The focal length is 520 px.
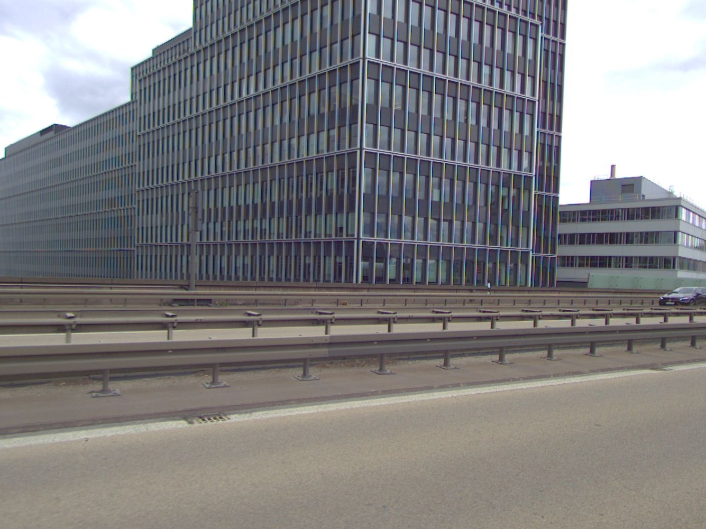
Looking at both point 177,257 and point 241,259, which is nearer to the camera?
point 241,259

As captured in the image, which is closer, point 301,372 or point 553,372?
point 301,372

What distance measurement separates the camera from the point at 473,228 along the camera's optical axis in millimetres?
58120

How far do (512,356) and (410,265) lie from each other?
4486 cm

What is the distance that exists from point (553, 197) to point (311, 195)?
3967 cm

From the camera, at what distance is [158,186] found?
77.8 meters

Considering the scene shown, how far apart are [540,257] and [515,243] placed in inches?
657

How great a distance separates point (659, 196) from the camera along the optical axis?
266 ft

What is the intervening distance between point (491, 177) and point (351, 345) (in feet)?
181

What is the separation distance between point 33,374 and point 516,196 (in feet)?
197

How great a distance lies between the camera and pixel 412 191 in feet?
179

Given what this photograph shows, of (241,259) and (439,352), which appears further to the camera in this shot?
(241,259)

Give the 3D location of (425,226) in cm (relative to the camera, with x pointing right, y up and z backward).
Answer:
(757, 377, -5504)

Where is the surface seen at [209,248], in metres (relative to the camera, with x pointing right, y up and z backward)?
(-18.92, 2.04, -68.04)

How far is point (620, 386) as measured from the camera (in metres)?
7.80

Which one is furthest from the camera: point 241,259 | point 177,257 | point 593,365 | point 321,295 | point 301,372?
point 177,257

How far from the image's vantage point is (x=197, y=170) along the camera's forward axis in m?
70.4

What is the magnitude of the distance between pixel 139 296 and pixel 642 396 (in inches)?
728

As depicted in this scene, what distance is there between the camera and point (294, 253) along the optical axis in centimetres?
5760

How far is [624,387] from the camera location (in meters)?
7.73

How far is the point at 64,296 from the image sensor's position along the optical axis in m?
19.4

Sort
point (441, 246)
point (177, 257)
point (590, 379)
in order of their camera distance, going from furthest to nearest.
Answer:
point (177, 257) > point (441, 246) > point (590, 379)

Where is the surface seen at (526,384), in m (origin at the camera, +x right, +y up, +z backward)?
(2.60, -1.73, -7.82)
